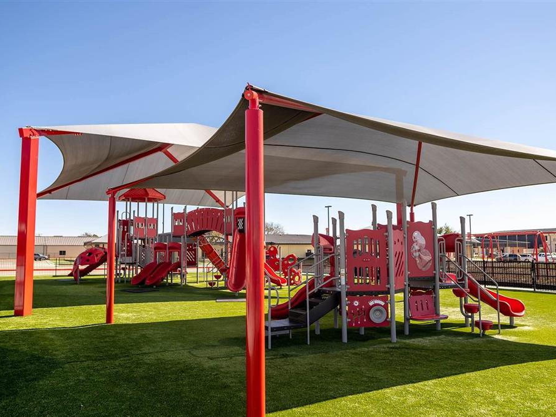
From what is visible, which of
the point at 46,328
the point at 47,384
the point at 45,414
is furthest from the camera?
the point at 46,328

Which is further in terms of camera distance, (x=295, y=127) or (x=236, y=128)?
(x=295, y=127)

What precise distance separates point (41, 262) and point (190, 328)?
5354 cm

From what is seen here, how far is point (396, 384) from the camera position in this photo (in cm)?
502

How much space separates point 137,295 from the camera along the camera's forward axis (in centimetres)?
1577

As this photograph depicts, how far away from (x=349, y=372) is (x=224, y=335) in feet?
10.4

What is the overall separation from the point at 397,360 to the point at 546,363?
6.37 ft

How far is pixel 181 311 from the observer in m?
11.6

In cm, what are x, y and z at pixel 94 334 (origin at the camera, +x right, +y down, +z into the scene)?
(-339, 233, 815)

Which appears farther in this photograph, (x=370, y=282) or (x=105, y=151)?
(x=105, y=151)

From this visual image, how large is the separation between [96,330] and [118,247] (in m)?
16.1

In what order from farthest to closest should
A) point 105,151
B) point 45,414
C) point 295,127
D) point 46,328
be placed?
1. point 105,151
2. point 46,328
3. point 295,127
4. point 45,414

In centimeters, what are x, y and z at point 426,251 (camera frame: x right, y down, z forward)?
(301, 87, 889)

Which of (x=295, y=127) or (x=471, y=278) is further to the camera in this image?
(x=471, y=278)

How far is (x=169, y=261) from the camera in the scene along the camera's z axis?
21.5m

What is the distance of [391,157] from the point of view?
32.4 feet

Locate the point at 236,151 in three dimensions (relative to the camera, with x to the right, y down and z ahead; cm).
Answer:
(-66, -93, 709)

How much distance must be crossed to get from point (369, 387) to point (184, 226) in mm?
17356

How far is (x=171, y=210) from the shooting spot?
22.2 meters

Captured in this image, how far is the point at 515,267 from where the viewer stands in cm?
1871

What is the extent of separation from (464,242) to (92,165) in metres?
10.8

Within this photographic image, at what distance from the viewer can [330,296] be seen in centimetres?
835

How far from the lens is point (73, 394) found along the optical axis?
4.77 meters
